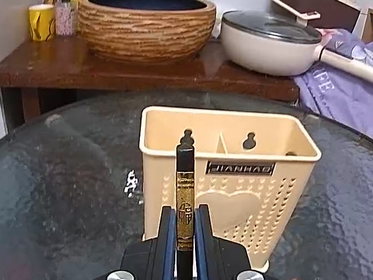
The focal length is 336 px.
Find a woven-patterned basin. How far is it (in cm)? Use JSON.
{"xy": [145, 29], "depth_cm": 74.9}
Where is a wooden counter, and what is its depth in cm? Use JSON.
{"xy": [77, 72], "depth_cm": 76.2}
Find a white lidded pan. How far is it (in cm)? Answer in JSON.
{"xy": [270, 42], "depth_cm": 77.5}
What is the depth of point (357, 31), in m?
1.234
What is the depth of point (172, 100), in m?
0.686
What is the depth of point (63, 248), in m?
0.332
